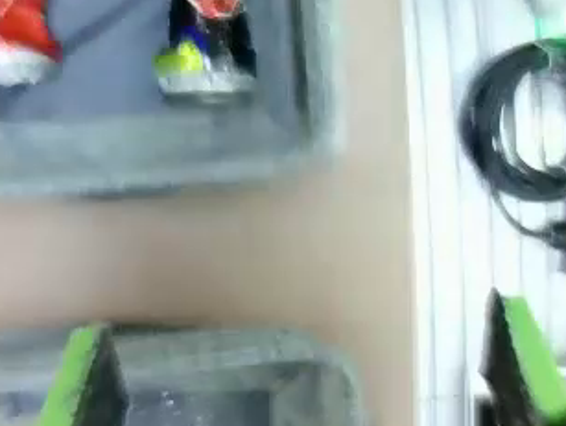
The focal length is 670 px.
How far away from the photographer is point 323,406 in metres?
0.381

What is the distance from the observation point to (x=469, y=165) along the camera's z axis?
1.919 feet

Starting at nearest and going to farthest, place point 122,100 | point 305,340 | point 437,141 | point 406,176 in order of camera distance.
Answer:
point 305,340 < point 122,100 < point 406,176 < point 437,141

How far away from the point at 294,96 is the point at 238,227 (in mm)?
86

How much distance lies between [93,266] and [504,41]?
0.407 metres

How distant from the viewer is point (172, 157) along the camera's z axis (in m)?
0.383

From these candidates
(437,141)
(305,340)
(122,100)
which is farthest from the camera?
(437,141)

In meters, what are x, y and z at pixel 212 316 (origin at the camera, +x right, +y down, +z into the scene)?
(-0.043, 0.064, 0.410)

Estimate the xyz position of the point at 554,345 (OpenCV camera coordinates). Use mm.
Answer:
(263, 133, 608)

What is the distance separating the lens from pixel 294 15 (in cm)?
38.8

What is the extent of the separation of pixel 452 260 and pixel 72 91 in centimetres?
36.6

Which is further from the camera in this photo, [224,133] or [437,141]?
[437,141]

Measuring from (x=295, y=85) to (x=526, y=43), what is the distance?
277 mm

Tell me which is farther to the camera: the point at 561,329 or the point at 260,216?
the point at 561,329

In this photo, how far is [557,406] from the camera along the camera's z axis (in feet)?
0.327

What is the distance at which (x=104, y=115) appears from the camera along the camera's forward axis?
384mm

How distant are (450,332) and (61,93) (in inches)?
15.74

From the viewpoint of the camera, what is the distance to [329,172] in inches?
16.35

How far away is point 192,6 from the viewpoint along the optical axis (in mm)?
348

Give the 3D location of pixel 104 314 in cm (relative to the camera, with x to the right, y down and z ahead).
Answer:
(-10.9, 6.3, 39.7)

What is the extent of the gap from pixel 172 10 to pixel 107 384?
0.270m

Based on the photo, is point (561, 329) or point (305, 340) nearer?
point (305, 340)

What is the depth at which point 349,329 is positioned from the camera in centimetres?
42.5
